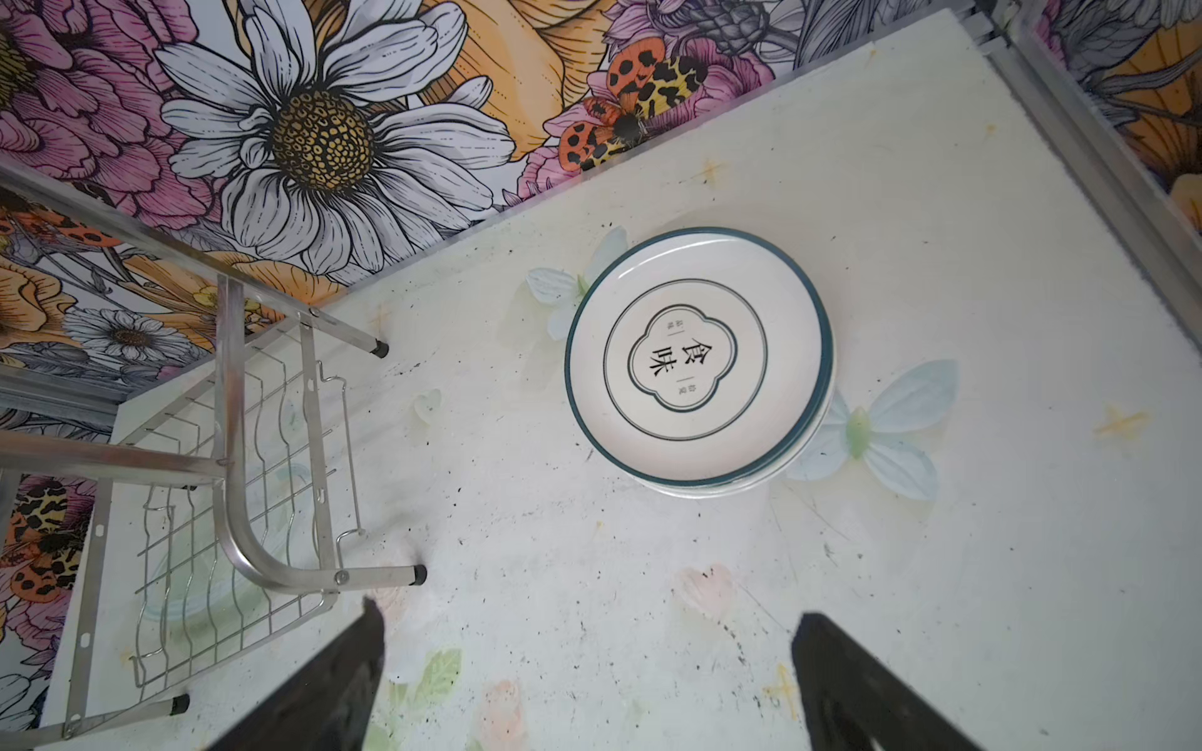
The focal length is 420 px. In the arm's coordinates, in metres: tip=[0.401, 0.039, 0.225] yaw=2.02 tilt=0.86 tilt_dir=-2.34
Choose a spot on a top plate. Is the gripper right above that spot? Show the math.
Top plate: pixel (698, 361)
Spot straight below the gripper: (706, 577)
Gap right in the image ≈ 0.011 m
Gap up in the image ≈ 0.138 m
Image right, in the arm's axes = (cos(yaw), sin(yaw)) = (cos(2.02), sin(2.02)) = (-0.434, 0.901)
Image up, in the arm's axes = (-sin(yaw), cos(yaw)) = (-0.901, -0.434)
Move = gap right · image right + gap up · image up = 0.011 · (-0.434, 0.901) + 0.138 · (-0.901, -0.434) = (-0.129, -0.050) m
Target = tip + move = (0.401, 0.039) + (-0.129, -0.050) = (0.272, -0.011) m
Length of the move = √((-0.129)² + (-0.050)²) = 0.138 m
Lined up (within 0.02 m)? 0.138 ≥ 0.02, so no
